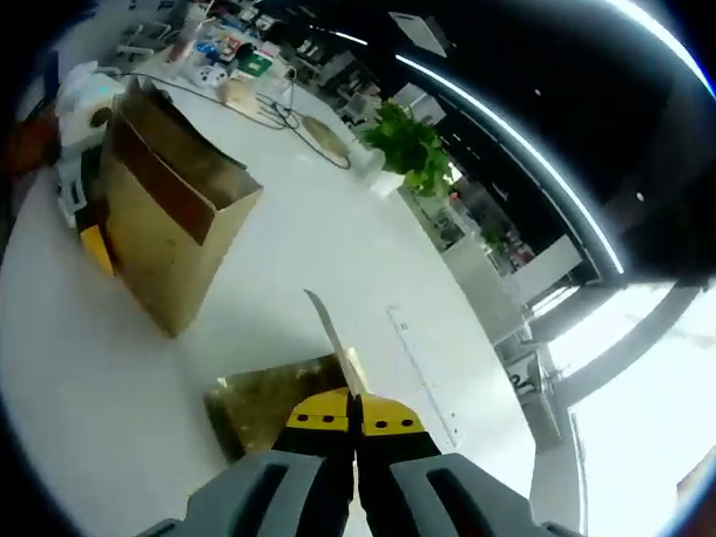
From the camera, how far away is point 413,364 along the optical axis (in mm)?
404

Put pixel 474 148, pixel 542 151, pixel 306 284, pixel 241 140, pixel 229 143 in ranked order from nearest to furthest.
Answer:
pixel 306 284 < pixel 229 143 < pixel 241 140 < pixel 542 151 < pixel 474 148

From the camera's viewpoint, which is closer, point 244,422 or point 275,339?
point 244,422

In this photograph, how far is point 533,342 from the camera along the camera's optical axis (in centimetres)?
201.0

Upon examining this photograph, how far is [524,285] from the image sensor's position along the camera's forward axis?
170.77 inches

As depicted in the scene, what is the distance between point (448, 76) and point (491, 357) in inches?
190.37

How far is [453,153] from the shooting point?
5.045m

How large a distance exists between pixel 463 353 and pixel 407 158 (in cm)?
59.1

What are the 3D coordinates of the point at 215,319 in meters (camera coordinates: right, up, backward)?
(-0.137, -0.048, -0.209)

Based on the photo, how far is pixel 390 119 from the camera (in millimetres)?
661

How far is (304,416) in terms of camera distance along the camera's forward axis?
0.079 metres

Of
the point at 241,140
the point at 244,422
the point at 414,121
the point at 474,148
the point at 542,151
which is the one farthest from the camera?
the point at 474,148

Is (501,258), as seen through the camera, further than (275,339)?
Yes

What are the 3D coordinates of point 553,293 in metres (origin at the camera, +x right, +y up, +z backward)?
(4.062, -0.508, -4.021)

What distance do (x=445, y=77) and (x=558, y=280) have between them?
15.241ft

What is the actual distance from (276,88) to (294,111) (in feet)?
0.810

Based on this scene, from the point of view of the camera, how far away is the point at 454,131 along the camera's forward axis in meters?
4.807

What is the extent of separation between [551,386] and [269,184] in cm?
258.2

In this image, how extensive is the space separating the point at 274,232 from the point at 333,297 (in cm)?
13.0

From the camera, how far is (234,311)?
23.0 centimetres

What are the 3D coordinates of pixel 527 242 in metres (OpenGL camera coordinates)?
(3.856, 0.622, -4.734)

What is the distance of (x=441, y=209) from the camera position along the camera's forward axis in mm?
3570

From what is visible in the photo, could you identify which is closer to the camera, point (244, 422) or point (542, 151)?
point (244, 422)
